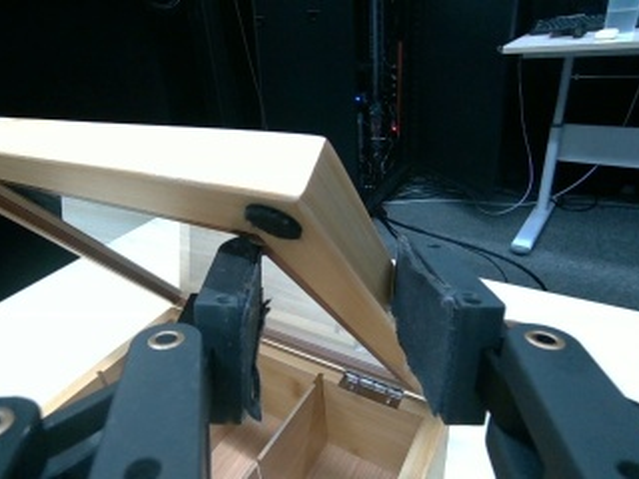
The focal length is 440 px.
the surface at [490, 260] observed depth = 5.2 feet
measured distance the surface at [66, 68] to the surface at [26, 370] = 3.5 feet
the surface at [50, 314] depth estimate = 1.6 feet
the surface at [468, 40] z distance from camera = 6.0 feet
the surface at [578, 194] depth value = 6.5 feet
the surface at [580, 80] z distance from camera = 5.3 feet
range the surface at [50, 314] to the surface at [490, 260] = 4.7 feet
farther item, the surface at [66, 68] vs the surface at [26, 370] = the surface at [66, 68]
